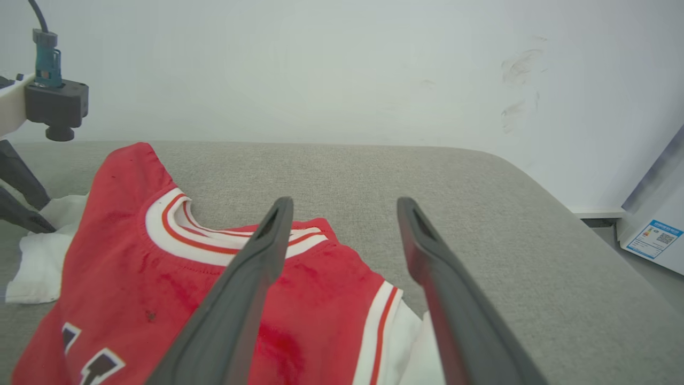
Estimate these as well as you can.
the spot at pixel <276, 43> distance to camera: 0.474 metres
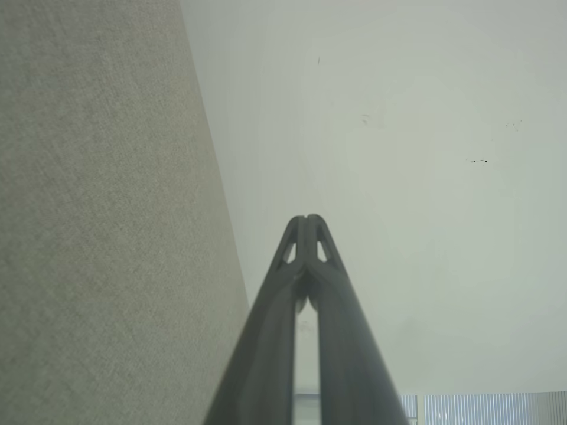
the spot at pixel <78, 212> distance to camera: 0.178 metres
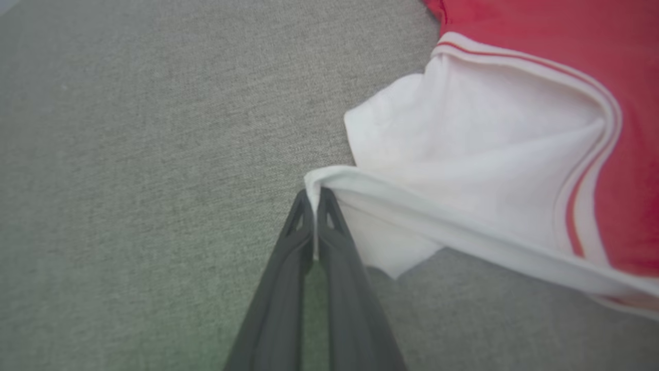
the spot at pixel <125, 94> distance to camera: 0.140 metres
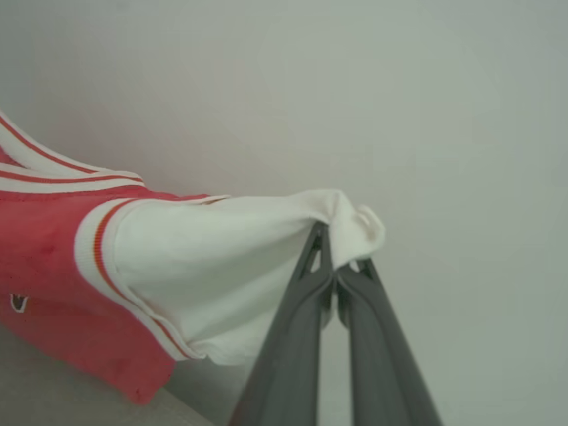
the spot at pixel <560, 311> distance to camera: 0.267 metres
